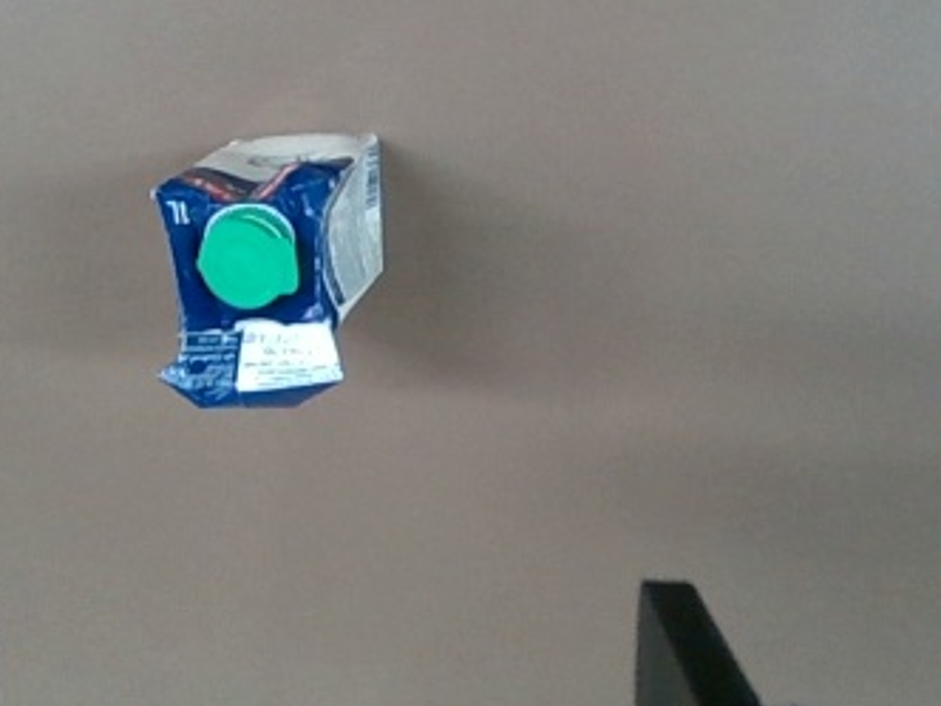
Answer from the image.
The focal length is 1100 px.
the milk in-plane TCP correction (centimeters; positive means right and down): -3, -2
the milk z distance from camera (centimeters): 36
